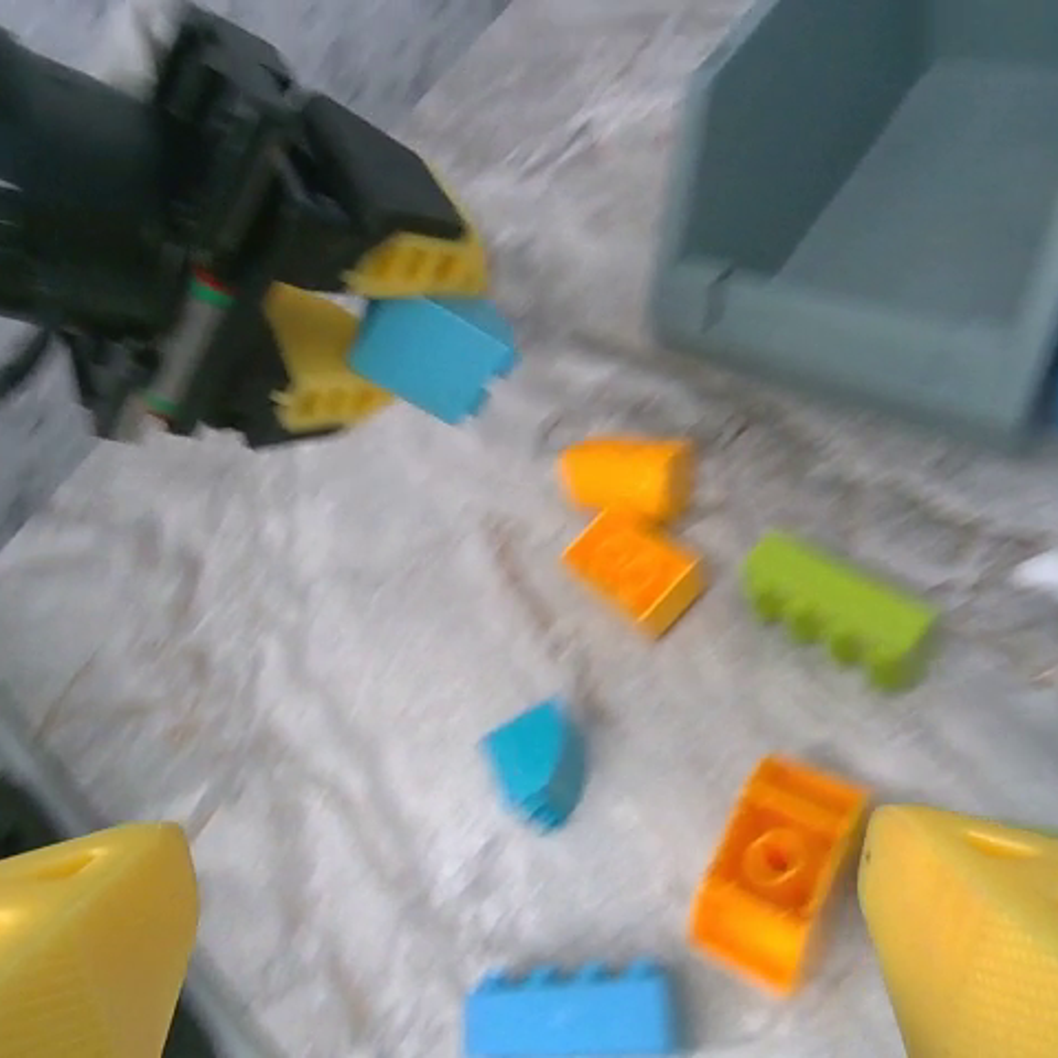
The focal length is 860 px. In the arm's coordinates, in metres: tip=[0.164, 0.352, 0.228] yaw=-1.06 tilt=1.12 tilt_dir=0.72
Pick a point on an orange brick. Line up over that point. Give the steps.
Orange brick: pixel (779, 865)
Going straight down, the gripper lands at: (813, 1041)
Error right in the image ≈ 0.004 m
Error up in the image ≈ 0.041 m
Image right, in the arm's axes = (cos(yaw), sin(yaw)) = (cos(-1.06), sin(-1.06)) = (0.489, -0.872)
Image up, in the arm's axes = (-sin(yaw), cos(yaw)) = (0.872, 0.489)
Move = error right · image right + error up · image up = 0.004 · (0.489, -0.872) + 0.041 · (0.872, 0.489) = (0.038, 0.017) m
Goal = tip + move = (0.164, 0.352) + (0.038, 0.017) = (0.202, 0.369) m
Length of the move = √(0.038² + 0.017²) = 0.042 m
Already lined up (within 0.02 m)? 0.042 ≥ 0.02, so no
